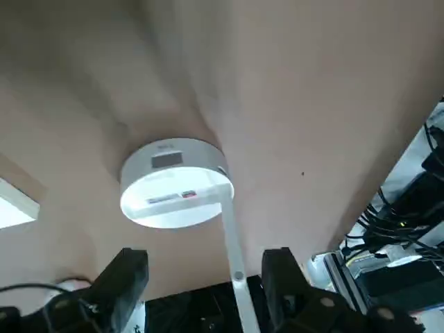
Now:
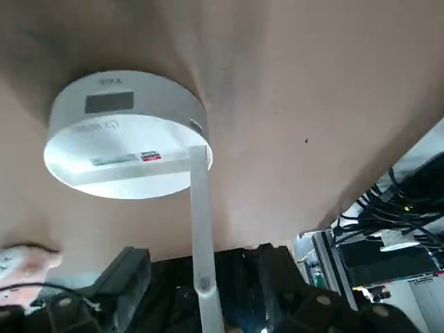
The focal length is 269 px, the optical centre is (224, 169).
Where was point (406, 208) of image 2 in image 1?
[402, 224]
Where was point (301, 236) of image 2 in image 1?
[313, 259]
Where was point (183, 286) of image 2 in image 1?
[207, 317]
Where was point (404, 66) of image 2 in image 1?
[364, 116]
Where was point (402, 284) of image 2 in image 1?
[435, 314]
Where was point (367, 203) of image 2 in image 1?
[367, 222]
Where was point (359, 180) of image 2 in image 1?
[353, 202]
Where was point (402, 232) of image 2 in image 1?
[403, 246]
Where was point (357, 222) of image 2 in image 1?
[363, 241]
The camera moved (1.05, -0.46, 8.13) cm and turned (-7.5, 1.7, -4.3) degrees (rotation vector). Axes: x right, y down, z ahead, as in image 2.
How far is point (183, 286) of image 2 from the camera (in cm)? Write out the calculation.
In image 1: (207, 317)
Lens distortion: small
Corrected for the turn = (207, 317) rotated by (7.5, -1.7, 4.3) degrees = (191, 273)
Disparity in y = 273 − 286 = -13 px
Pixels from centre = 273 − 169 = 104 px
Depth = (focal length × move down − pixels from centre × move ahead) / disparity = (269 × (-0.46) − 104 × 8.13) / (-13) = (-123.74 − 845.52) / (-13) = -969.26 / (-13) = 74.6 cm
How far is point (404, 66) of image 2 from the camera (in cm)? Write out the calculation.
In image 1: (364, 116)
Lens distortion: small
Corrected for the turn = (364, 116) rotated by (7.5, -1.7, 4.3) degrees = (363, 90)
Disparity in x = 363 − 404 = -41 px
Pixels from centre = 363 − 224 = 139 px
Depth = (focal length × move right − pixels from centre × move ahead) / disparity = (269 × 1.05 − 139 × 8.13) / (-41) = (282.45 − 1130.07) / (-41) = -847.62 / (-41) = 20.7 cm
